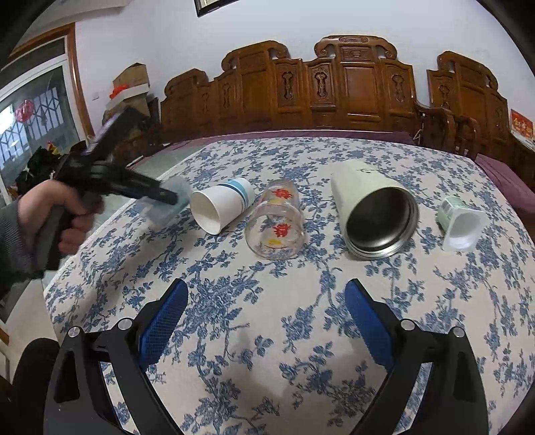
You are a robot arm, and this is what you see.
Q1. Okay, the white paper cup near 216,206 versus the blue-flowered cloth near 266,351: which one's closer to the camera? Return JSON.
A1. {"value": "blue-flowered cloth"}

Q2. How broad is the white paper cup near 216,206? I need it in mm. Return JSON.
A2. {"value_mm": 58}

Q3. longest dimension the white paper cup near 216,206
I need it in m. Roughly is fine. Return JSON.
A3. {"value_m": 0.10}

